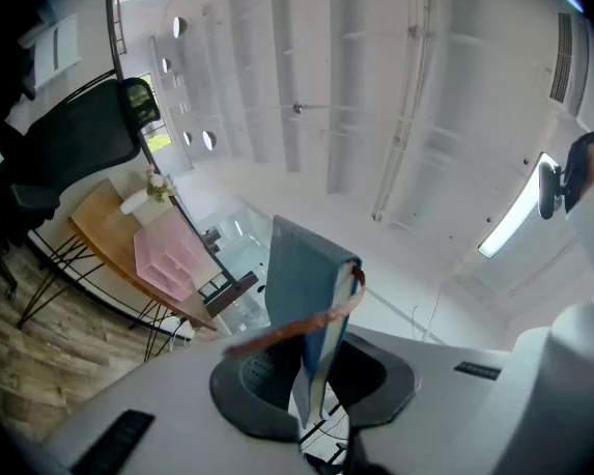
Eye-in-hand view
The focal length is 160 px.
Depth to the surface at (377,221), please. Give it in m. 2.57
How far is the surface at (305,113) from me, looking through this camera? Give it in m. 2.72
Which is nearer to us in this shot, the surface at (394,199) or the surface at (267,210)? surface at (394,199)
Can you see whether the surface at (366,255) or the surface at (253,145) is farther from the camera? surface at (253,145)
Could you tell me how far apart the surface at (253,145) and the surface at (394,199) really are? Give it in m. 4.21
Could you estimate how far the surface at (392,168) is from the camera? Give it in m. 1.90
